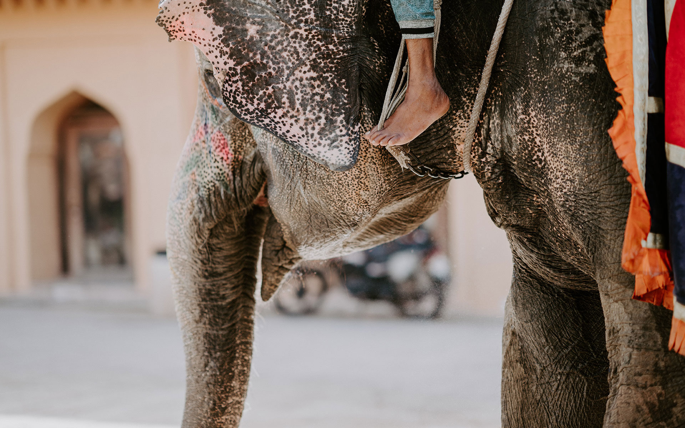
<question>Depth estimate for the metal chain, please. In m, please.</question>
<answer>2.54</answer>
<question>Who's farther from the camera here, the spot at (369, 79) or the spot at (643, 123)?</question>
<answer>spot at (369, 79)</answer>
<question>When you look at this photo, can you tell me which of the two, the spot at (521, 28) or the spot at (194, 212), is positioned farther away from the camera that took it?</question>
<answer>spot at (194, 212)</answer>
